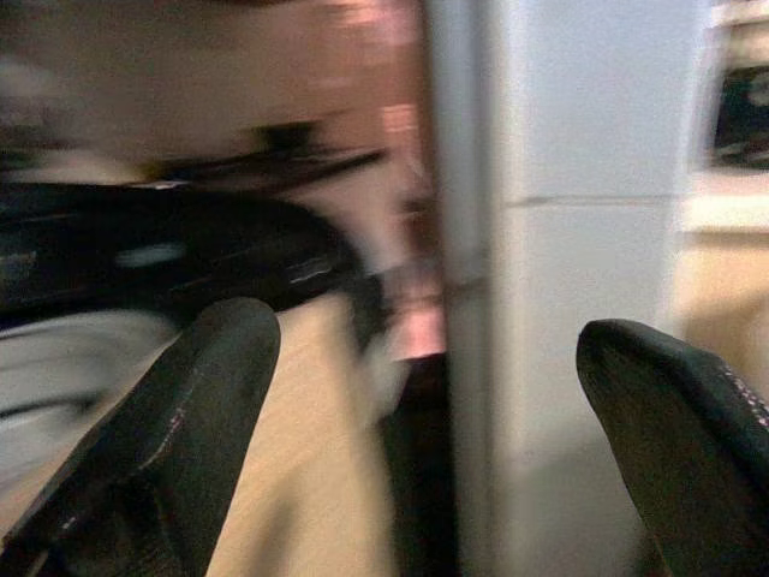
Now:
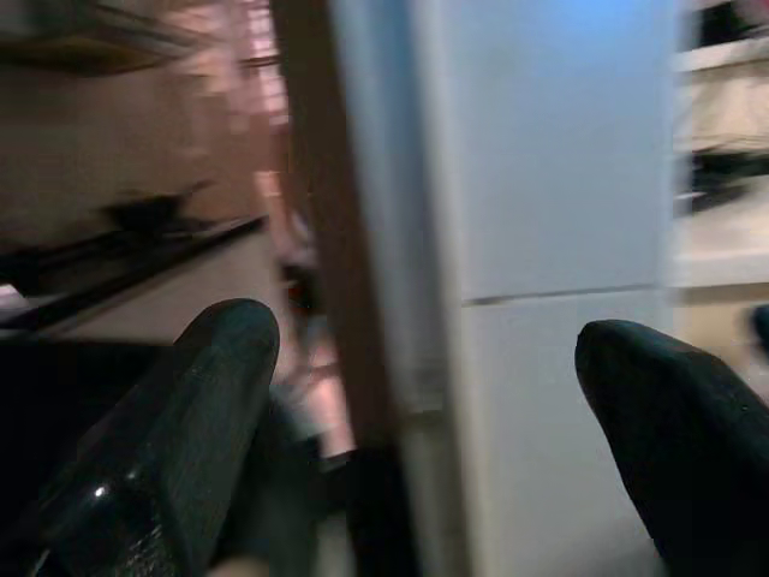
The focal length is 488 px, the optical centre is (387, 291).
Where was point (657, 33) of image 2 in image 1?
out of view
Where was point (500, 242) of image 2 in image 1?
[548, 144]
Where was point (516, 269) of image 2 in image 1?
[560, 171]
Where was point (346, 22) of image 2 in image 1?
out of view
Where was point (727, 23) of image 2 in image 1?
out of view
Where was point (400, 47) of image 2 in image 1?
out of view
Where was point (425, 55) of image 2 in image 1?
out of view
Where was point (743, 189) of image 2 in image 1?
out of view
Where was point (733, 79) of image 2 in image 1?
out of view
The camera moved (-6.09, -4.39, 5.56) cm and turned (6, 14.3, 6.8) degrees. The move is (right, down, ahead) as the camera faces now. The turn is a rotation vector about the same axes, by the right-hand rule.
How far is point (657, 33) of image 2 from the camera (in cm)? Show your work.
In image 1: out of view, so can't triangulate
Depth by eye ≈ 27.1 cm
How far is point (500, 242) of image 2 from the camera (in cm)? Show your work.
In image 1: (548, 144)
Lens distortion: small
With the camera's turn undone = (548, 144) rotated by (-6, -14.3, -6.8) degrees = (404, 194)
Parallax in x = 404 - 500 = -96 px
Pixels from centre = 404 - 387 = 17 px
Depth = (focal length × move right - pixels from centre × move ahead) / parallax = (488 × (-6.09) - 17 × 5.56) / (-96) = (-2971.92 - 94.52) / (-96) = -3066.44 / (-96) = 31.9 cm
